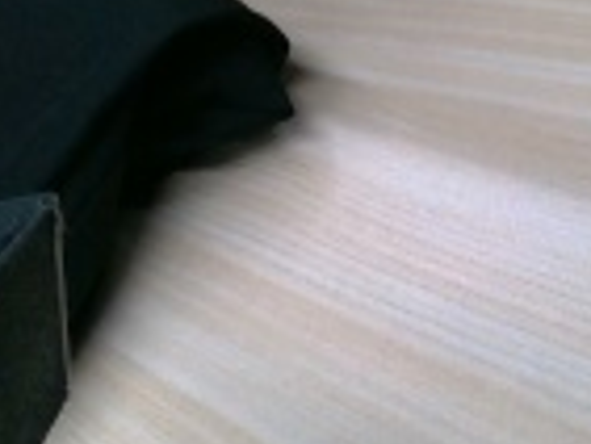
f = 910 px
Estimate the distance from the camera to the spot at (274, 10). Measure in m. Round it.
About 0.24 m.
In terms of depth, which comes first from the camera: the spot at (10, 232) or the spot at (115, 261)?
The spot at (10, 232) is nearer the lens.
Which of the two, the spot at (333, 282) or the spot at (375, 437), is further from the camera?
The spot at (333, 282) sits farther back.
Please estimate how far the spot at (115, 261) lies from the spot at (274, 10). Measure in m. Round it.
It's about 0.08 m.
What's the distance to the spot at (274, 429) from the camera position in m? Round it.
Roughly 0.16 m from the viewpoint.
